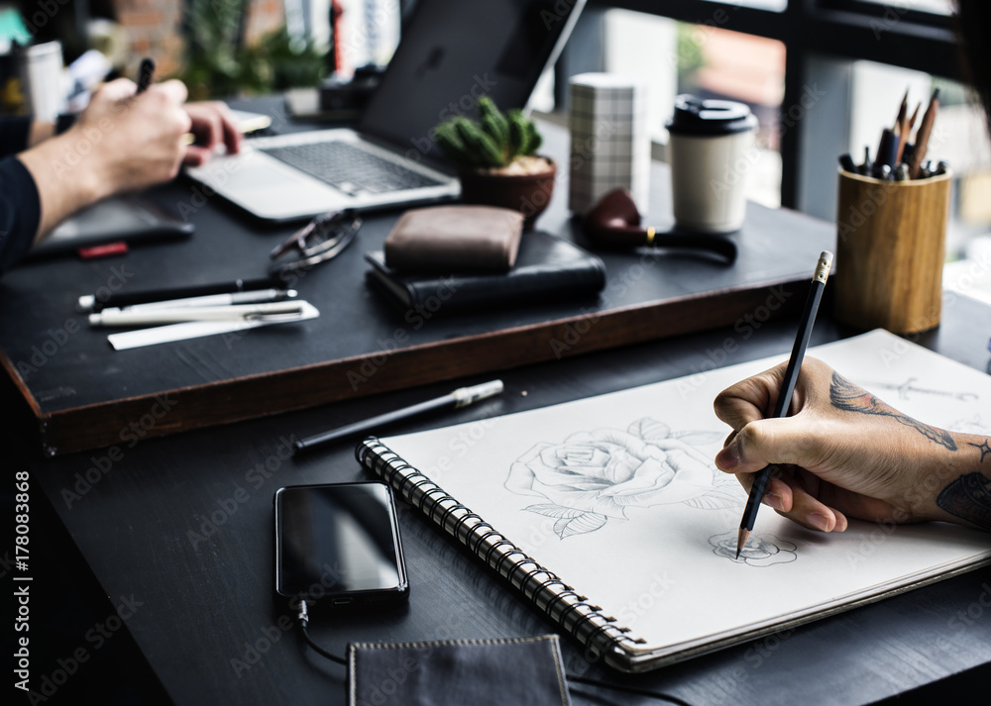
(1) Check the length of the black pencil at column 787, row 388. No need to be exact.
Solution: 18 centimetres
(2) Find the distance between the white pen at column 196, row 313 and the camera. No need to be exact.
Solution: 105 centimetres
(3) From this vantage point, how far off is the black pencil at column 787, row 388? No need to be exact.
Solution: 83 centimetres
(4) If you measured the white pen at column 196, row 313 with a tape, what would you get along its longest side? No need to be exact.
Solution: 15 centimetres
